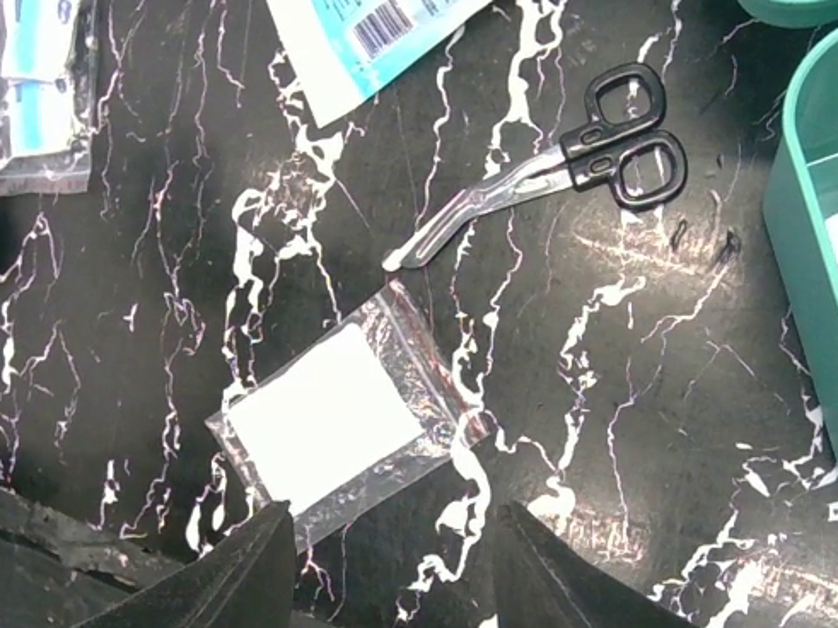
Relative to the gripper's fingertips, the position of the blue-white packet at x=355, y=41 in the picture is higher.
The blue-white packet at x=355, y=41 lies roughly 290 mm from the fingertips.
